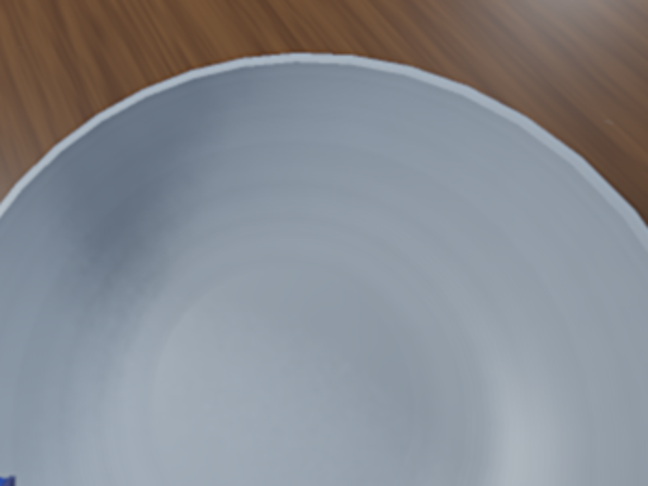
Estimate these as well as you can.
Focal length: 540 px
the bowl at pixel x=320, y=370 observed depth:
6.8in
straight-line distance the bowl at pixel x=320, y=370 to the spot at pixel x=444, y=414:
1.4in
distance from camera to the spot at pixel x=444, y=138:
6.6in
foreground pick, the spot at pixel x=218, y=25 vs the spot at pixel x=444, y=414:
The spot at pixel x=444, y=414
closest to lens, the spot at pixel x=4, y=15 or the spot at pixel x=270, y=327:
The spot at pixel x=270, y=327
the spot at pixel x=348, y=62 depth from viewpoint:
6.5in
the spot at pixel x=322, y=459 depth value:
6.5in
